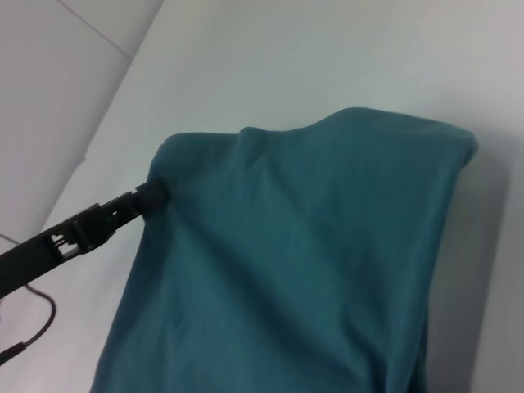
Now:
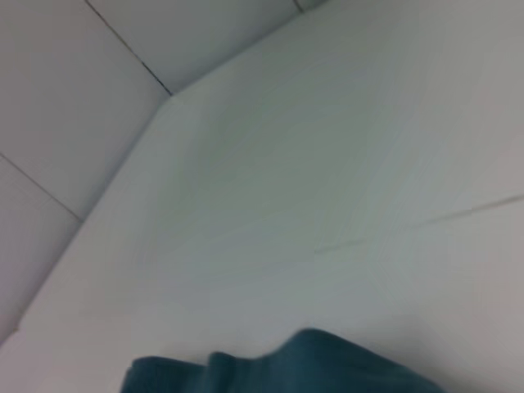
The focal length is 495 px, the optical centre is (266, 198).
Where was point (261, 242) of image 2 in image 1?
[302, 51]
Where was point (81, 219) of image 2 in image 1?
[130, 57]
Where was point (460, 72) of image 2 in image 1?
out of view
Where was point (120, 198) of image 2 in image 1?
[166, 32]
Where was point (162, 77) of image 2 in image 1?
out of view
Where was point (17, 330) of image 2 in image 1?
[86, 159]
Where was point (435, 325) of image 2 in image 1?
[467, 97]
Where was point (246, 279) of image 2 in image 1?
[287, 87]
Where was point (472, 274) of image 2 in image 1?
[510, 45]
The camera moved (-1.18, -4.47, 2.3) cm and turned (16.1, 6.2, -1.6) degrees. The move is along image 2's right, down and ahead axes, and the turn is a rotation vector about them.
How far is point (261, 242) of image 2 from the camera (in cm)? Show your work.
Match in image 1: (302, 51)
Lens distortion: small
Without the rotation = (302, 51) rotated by (-16.1, -6.2, 1.6) degrees = (250, 195)
Disparity in y = 195 − 242 = -47 px
Pixels from centre = 195 − 198 = -3 px
Depth = (focal length × move down − pixels from centre × move ahead) / disparity = (495 × (-4.47) − (-3) × 2.3) / (-47) = (-2212.65 − (-6.9)) / (-47) = -2205.75 / (-47) = 46.9 cm
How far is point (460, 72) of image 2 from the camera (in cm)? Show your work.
Match in image 1: out of view, so can't triangulate
Depth ≈ 45.2 cm
